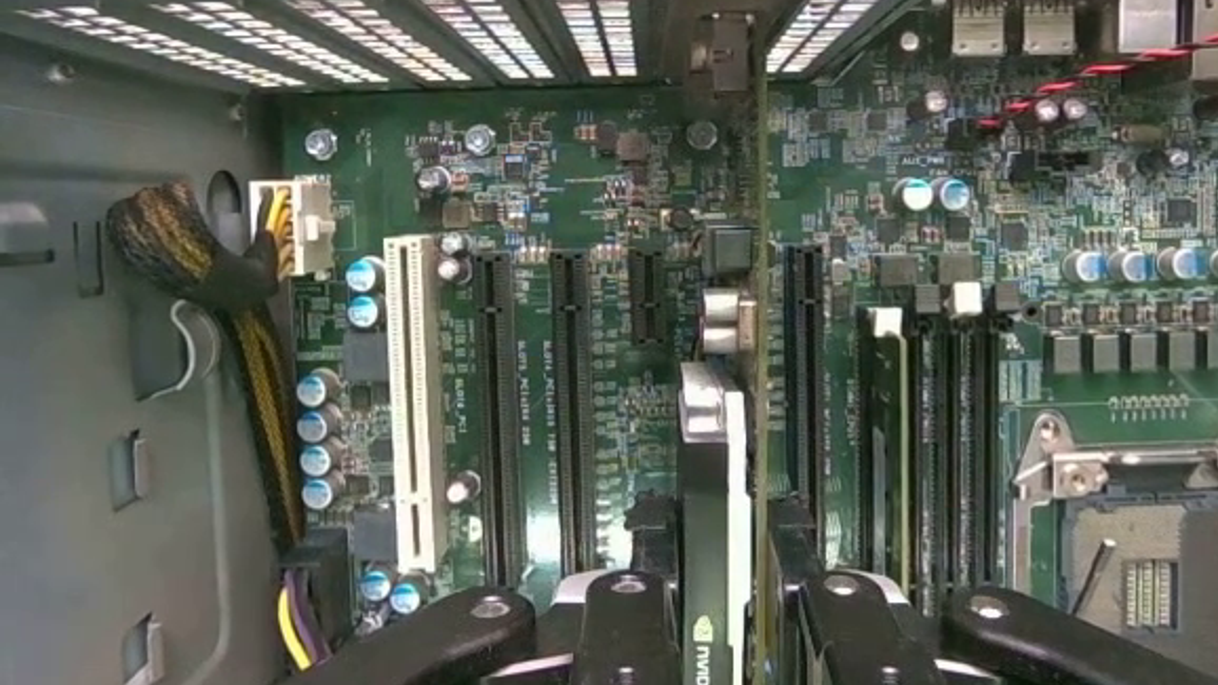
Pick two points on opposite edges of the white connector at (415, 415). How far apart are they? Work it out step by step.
Real size ~ 8.6 cm
Edge pixels: (411, 234), (420, 569)
Size in pixels = sqrt((420 - 411)**2 + (569 - 234)**2) = 335 px
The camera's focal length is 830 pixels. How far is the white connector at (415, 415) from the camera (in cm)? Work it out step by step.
Distance from the camera = focal length * real size / size in pixels = 830 * 8.6 / 335 = 21.3 cm
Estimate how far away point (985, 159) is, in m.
0.223
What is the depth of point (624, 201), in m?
0.221
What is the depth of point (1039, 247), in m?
0.224
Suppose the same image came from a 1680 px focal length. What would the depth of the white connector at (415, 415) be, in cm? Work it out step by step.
Distance from the camera = focal length * real size / size in pixels = 1680 * 8.6 / 335 = 43.1 cm
